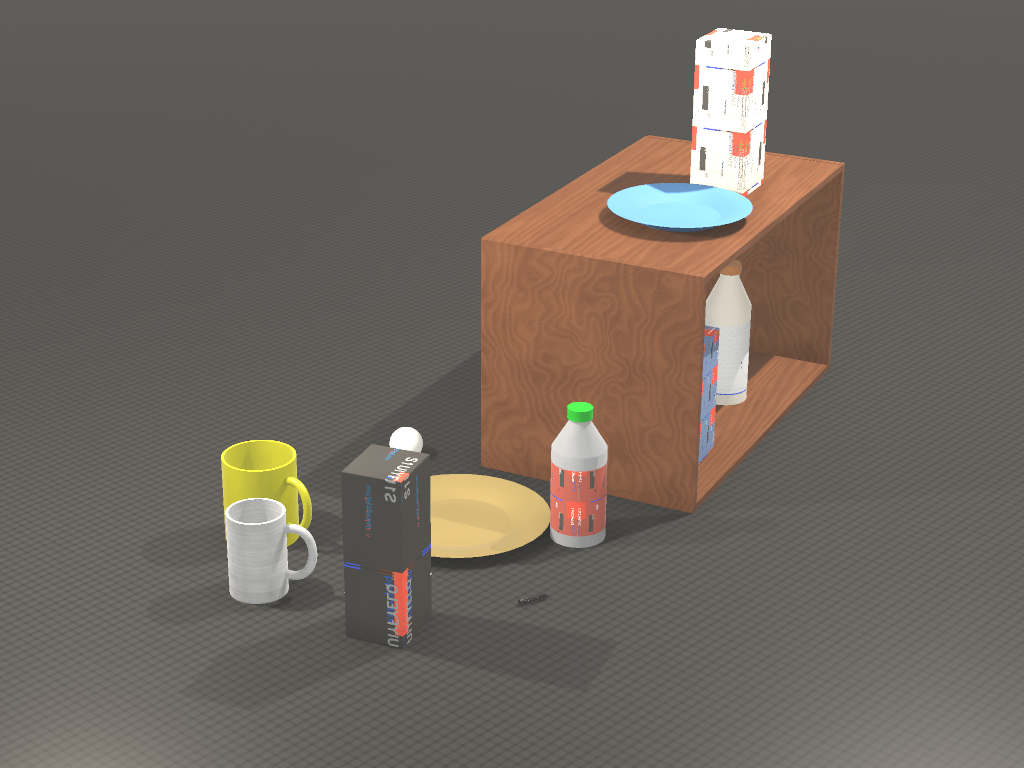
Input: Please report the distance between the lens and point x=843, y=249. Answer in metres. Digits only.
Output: 3.37
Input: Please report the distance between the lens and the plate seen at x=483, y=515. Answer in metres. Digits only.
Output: 2.45
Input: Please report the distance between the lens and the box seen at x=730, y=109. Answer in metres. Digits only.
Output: 2.58
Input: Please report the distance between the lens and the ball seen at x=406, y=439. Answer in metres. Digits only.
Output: 2.57
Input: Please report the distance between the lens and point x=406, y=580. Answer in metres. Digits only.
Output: 2.14
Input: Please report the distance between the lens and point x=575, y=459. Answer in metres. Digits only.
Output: 2.33
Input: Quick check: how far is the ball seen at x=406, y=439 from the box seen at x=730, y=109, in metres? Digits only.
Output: 0.59
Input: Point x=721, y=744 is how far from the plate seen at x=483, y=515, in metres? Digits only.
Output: 0.55
